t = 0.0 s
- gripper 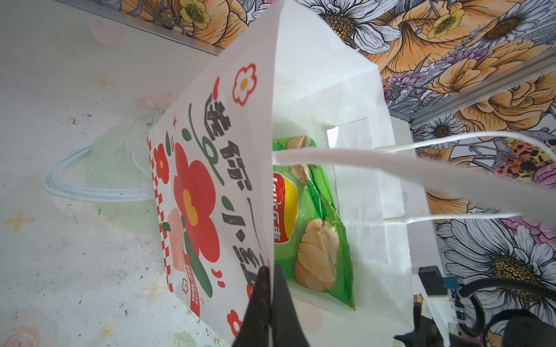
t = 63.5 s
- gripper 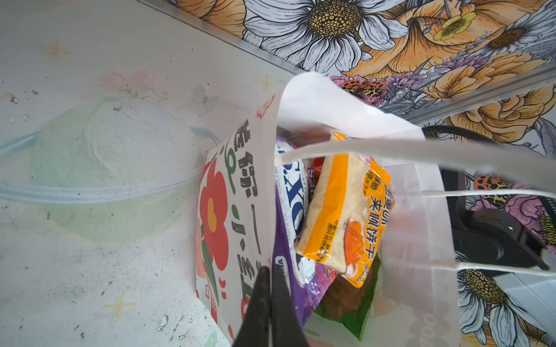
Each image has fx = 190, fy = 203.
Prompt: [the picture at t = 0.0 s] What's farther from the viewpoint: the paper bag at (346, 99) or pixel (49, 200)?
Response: pixel (49, 200)

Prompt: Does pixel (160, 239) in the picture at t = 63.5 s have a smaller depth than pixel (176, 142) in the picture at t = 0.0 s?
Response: nope

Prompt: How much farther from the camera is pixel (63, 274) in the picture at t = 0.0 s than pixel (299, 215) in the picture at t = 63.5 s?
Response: 0.119 m

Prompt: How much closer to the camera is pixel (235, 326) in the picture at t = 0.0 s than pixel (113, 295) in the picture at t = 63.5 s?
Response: 0.126 m

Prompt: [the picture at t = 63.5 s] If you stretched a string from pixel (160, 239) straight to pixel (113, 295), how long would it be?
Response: 0.076 m

